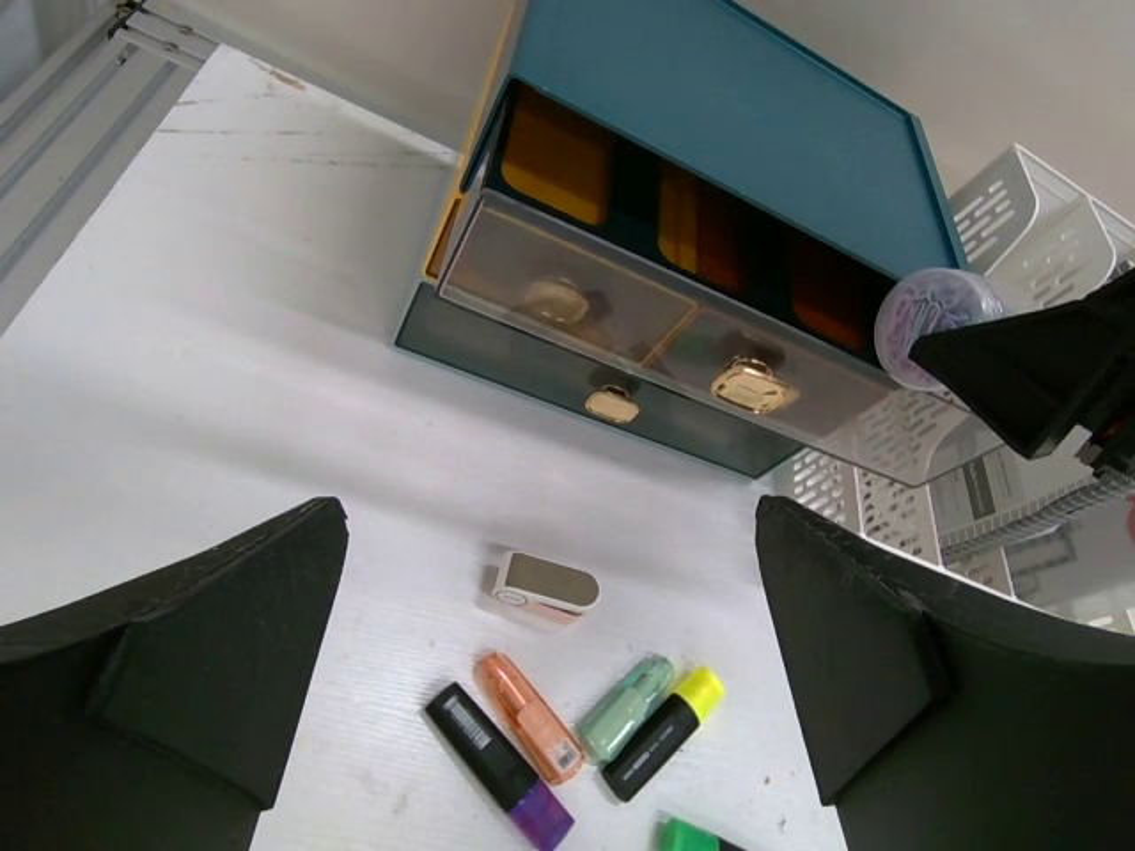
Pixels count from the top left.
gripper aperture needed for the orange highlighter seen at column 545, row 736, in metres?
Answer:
0.024 m
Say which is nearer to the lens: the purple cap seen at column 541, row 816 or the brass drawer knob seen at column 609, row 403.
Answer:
The purple cap
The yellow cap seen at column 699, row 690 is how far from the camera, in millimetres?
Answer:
464 mm
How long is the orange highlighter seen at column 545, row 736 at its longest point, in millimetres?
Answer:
84 mm
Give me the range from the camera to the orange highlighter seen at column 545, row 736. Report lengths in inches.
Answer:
15.9 in
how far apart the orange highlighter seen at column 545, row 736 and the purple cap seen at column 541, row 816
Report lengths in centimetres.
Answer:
4.2 cm
